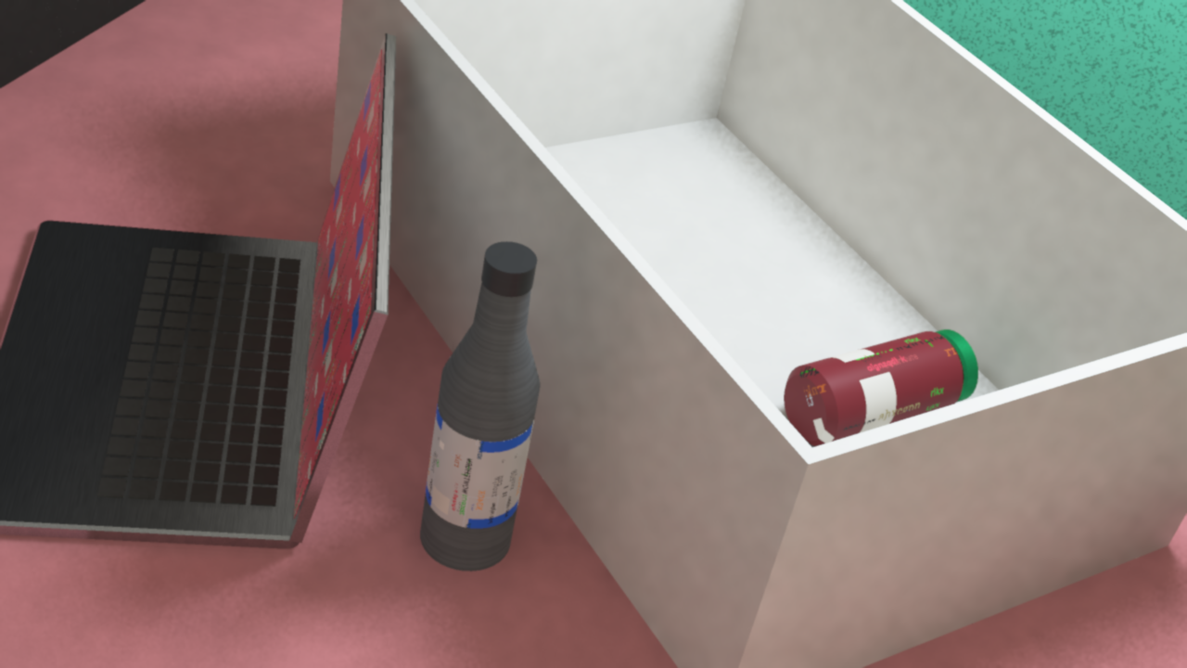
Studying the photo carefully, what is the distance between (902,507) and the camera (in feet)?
2.968

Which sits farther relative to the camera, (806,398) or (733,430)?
(806,398)

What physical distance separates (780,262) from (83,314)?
0.565 metres

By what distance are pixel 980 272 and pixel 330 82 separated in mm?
611

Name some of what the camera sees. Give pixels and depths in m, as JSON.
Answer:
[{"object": "jar", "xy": [879, 385], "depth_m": 1.146}, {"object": "bottle", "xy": [484, 421], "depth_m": 0.939}]

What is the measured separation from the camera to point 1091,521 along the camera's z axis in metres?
1.054

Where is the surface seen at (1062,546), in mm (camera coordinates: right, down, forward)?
(312, 142, 1055)

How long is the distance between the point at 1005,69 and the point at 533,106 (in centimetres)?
64.1

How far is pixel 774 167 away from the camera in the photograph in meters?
1.447

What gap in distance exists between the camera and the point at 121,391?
42.41 inches

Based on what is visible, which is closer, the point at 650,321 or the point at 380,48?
the point at 650,321

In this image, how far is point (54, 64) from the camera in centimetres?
140.0

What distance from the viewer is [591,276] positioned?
97.9 cm

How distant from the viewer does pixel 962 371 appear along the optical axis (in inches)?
46.58

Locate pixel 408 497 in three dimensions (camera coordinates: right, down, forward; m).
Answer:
(-0.124, 0.110, 1.063)

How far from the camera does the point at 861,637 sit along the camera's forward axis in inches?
38.78

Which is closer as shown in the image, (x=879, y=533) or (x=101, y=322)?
(x=879, y=533)

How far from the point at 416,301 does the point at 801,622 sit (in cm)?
43.7
